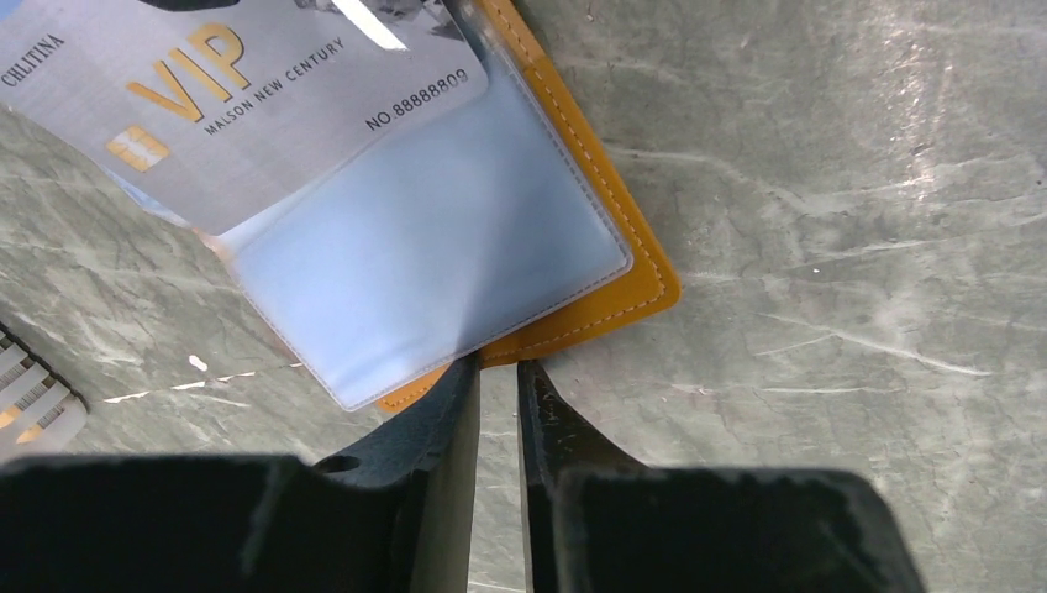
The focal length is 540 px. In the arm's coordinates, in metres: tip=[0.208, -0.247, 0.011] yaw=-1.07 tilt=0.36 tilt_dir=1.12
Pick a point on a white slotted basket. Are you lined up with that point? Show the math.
White slotted basket: pixel (41, 408)
Where the gripper would land: (503, 353)
Error right in the picture ≈ -0.171 m
Error up in the picture ≈ -0.046 m
Picture right, in the arm's axes = (cos(yaw), sin(yaw)) = (cos(-1.07), sin(-1.07)) = (0.480, -0.877)
Picture up, in the arm's axes = (-sin(yaw), cos(yaw)) = (0.877, 0.480)
Move = error right × picture right + error up × picture up = -0.171 × (0.480, -0.877) + (-0.046) × (0.877, 0.480) = (-0.122, 0.128) m
Target = tip + move = (0.208, -0.247) + (-0.122, 0.128) = (0.086, -0.119) m
Distance to move = √((-0.122)² + 0.128²) = 0.177 m
Lined up (within 0.02 m)? 0.177 ≥ 0.02, so no
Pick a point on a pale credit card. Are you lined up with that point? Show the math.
Pale credit card: pixel (220, 98)
Where the gripper would land: (503, 353)
Error right in the picture ≈ -0.052 m
Error up in the picture ≈ 0.072 m
Picture right, in the arm's axes = (cos(yaw), sin(yaw)) = (cos(-1.07), sin(-1.07)) = (0.480, -0.877)
Picture up, in the arm's axes = (-sin(yaw), cos(yaw)) = (0.877, 0.480)
Move = error right × picture right + error up × picture up = -0.052 × (0.480, -0.877) + 0.072 × (0.877, 0.480) = (0.038, 0.080) m
Target = tip + move = (0.208, -0.247) + (0.038, 0.080) = (0.246, -0.167) m
Distance to move = √(0.038² + 0.080²) = 0.089 m
Lined up (within 0.02 m)? 0.089 ≥ 0.02, so no
